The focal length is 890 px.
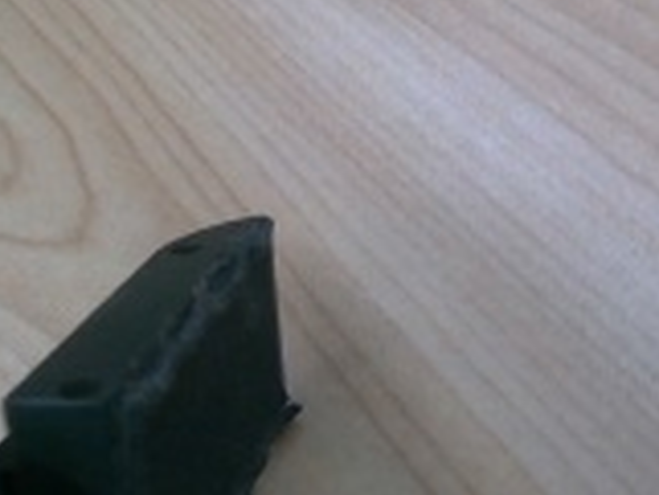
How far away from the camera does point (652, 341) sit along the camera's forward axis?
104 millimetres

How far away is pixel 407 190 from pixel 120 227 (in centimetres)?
3.7

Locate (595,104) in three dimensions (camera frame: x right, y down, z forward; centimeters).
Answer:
(3.7, -2.0, 12.0)

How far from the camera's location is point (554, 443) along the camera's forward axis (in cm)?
10.1

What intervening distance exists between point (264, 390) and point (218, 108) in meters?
0.051

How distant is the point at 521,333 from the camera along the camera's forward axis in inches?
4.24

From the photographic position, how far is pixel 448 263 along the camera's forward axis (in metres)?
0.114

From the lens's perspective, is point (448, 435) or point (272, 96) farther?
point (272, 96)

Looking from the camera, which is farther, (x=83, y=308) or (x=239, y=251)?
(x=83, y=308)

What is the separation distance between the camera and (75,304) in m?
0.119

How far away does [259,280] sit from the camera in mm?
87

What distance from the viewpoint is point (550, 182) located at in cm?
11.6

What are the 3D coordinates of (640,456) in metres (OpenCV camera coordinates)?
(0.036, 0.024, 0.099)

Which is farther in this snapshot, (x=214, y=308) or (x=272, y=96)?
(x=272, y=96)

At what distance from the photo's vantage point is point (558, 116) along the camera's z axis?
0.120 m

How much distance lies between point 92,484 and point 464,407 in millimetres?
51

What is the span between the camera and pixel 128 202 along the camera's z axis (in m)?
0.125

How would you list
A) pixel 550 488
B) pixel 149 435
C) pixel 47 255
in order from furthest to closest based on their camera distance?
1. pixel 47 255
2. pixel 550 488
3. pixel 149 435

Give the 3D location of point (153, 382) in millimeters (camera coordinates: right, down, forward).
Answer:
(-12, 9, 67)

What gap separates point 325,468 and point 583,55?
6.7 cm

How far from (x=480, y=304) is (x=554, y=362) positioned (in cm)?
1.2

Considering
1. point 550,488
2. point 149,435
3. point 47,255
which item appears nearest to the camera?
point 149,435
